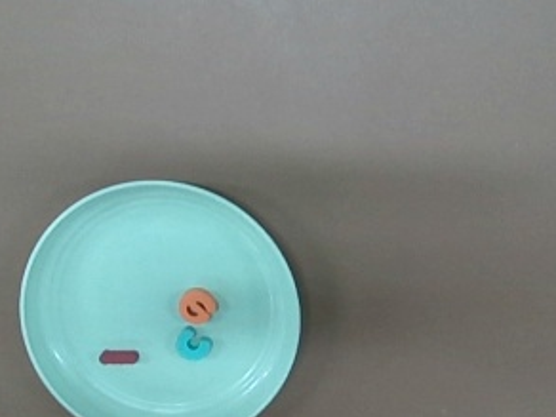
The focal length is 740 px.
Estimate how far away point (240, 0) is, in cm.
49.2
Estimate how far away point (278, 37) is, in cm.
49.6
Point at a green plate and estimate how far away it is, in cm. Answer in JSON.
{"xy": [111, 269], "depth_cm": 53.0}
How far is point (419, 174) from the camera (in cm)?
51.1
